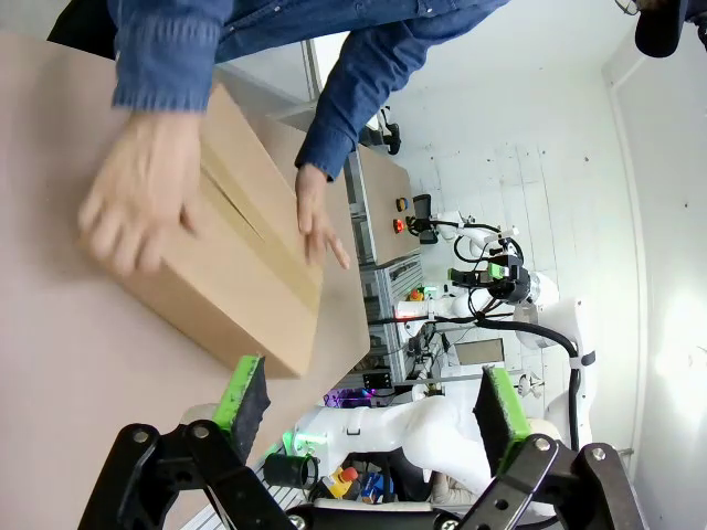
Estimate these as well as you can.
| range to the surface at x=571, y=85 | 2741 mm |
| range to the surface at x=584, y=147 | 2782 mm |
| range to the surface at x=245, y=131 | 511 mm |
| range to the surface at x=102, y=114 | 392 mm |
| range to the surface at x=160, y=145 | 282 mm |
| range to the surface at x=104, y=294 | 381 mm |
